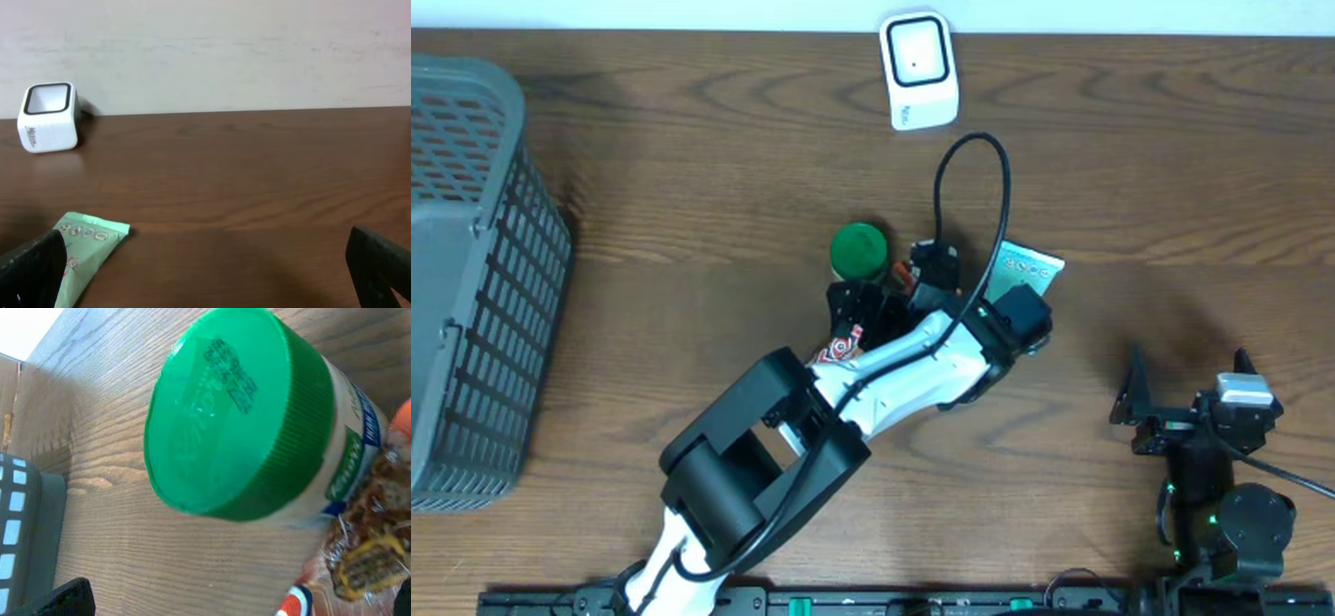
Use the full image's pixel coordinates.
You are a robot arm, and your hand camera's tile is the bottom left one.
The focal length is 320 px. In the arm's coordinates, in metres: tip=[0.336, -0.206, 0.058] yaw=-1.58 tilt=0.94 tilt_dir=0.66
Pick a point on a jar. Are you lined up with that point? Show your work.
Jar: pixel (249, 416)
Where the gripper would land, going straight down: (300, 589)
Offset right in the picture ≈ 0.016 m (measured parallel to the ground, though from here the point appears left of the landing spot)
Offset up in the picture ≈ 0.049 m
Picture right, in the arm's axes = (cos(yaw), sin(yaw)) = (cos(-1.58), sin(-1.58)) = (-0.009, -1.000)
Picture up, in the arm's axes = (-sin(yaw), cos(yaw)) = (1.000, -0.009)
Move = offset right × picture right + offset up × picture up = 0.016 × (-0.009, -1.000) + 0.049 × (1.000, -0.009) = (0.049, -0.016) m
New position = tip + move = (0.336, -0.206) + (0.049, -0.016) = (0.385, -0.222) m
Distance to move = √(0.049² + (-0.016)²) = 0.052 m
Lined up (within 0.02 m)? 0.052 ≥ 0.02, so no
